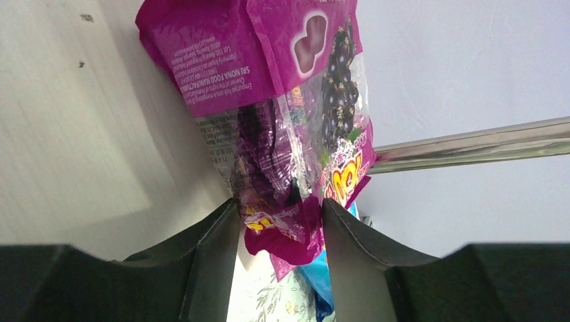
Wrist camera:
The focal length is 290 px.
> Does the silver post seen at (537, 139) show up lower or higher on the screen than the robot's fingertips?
Higher
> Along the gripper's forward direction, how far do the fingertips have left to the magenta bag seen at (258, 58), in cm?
2.1 centimeters
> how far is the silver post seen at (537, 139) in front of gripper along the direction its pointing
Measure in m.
0.066 meters
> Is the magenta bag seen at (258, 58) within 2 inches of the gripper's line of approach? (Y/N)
N
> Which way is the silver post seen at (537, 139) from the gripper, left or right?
Right
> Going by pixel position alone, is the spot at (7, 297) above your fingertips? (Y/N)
N
